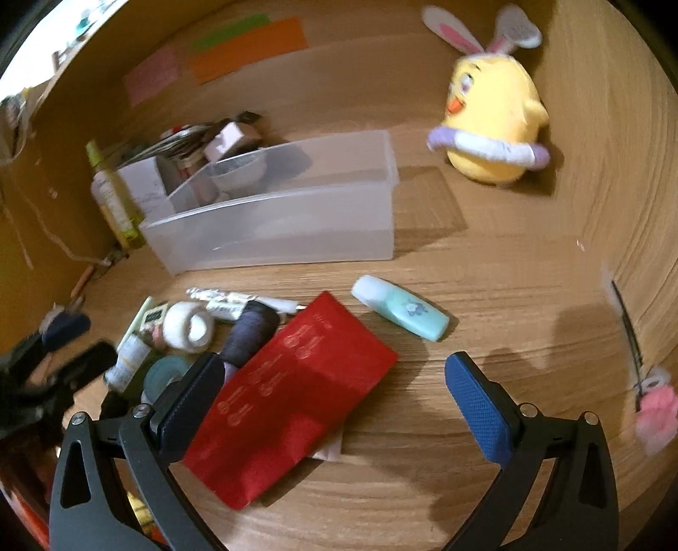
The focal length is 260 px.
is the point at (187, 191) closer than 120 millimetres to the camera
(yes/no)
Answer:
no
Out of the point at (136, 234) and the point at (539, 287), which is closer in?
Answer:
the point at (539, 287)
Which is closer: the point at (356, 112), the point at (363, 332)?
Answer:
the point at (363, 332)
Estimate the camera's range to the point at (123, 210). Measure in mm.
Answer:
approx. 320 millimetres
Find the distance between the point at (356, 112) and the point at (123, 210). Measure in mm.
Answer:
approx. 415 millimetres
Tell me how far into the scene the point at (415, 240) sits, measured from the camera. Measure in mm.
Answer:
approx. 231 millimetres
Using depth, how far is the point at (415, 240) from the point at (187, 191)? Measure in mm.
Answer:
approx. 280 millimetres
